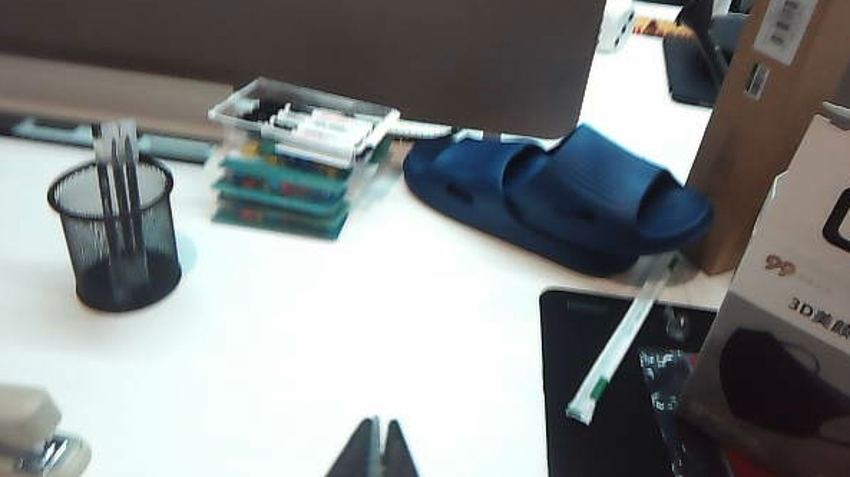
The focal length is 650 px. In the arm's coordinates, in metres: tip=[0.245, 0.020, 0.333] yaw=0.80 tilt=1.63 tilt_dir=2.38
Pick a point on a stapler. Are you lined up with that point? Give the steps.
Stapler: at (23, 450)
Going straight down, the gripper lands: below the picture
Offset right in the picture ≈ -0.240 m
Offset up in the picture ≈ 0.211 m
Picture right, in the arm's axes = (cos(yaw), sin(yaw)) = (cos(0.80), sin(0.80)) = (0.697, 0.717)
Picture up, in the arm's axes = (-sin(yaw), cos(yaw)) = (-0.717, 0.697)
Move = offset right · picture right + offset up · picture up = -0.240 · (0.697, 0.717) + 0.211 · (-0.717, 0.697) = (-0.319, -0.025) m
New position = tip + move = (0.245, 0.020) + (-0.319, -0.025) = (-0.074, -0.005) m
Length of the move = √((-0.319)² + (-0.025)²) = 0.320 m
Lined up (within 0.02 m)? 0.320 ≥ 0.02, so no
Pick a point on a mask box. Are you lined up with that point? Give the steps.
Mask box: at (791, 378)
Going straight down, the gripper lands: below the picture
Offset right in the picture ≈ 0.241 m
Offset up in the picture ≈ 0.244 m
Picture right, in the arm's axes = (cos(yaw), sin(yaw)) = (cos(0.80), sin(0.80)) = (0.697, 0.717)
Picture up, in the arm's axes = (-sin(yaw), cos(yaw)) = (-0.717, 0.697)
Move = offset right · picture right + offset up · picture up = 0.241 · (0.697, 0.717) + 0.244 · (-0.717, 0.697) = (-0.007, 0.343) m
New position = tip + move = (0.245, 0.020) + (-0.007, 0.343) = (0.238, 0.363) m
Length of the move = √((-0.007)² + 0.343²) = 0.343 m
Lined up (within 0.02 m)? 0.343 ≥ 0.02, so no
